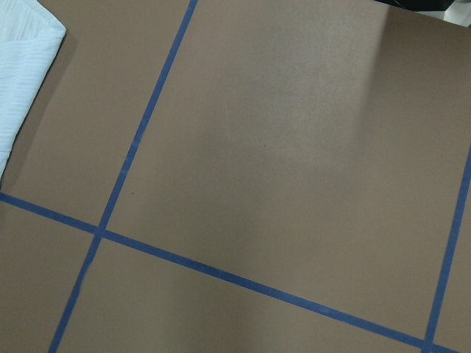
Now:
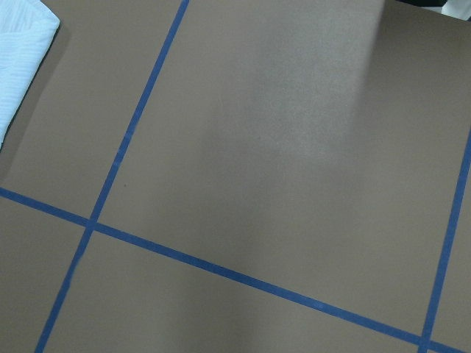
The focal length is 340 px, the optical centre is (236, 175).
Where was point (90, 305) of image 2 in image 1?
[100, 311]
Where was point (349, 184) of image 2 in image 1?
[353, 191]
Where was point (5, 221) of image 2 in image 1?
[15, 229]
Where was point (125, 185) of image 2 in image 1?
[133, 193]
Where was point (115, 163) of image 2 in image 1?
[122, 171]
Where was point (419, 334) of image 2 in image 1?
[422, 337]
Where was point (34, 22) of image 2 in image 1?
[40, 30]
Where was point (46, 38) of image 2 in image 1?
[53, 47]
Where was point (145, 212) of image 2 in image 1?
[153, 219]
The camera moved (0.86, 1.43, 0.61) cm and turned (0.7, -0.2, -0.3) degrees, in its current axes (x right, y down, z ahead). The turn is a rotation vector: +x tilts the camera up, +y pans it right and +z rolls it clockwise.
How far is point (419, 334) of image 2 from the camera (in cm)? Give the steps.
Same point in image 1: (422, 337)
Lens distortion: small
With the camera's turn undone = (422, 337) rotated by (-0.7, 0.2, 0.3) degrees = (424, 343)
Shift in y = 343 − 334 = 9 px, too small to triangulate
Depth ≈ 37.2 cm
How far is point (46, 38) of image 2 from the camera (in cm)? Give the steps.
Same point in image 1: (53, 47)
Lens distortion: small
With the camera's turn undone = (53, 47) rotated by (-0.7, 0.2, 0.3) degrees = (56, 51)
Shift in y = 51 − 38 = 13 px
Pixels from centre = 51 − 175 = -124 px
Depth = (focal length × move down − pixels from centre × move ahead) ÷ shift = (340 × 1.43 − (-124) × 0.61) ÷ 13 = (486.2 − (-75.64)) ÷ 13 = 561.84 ÷ 13 = 43.2 cm
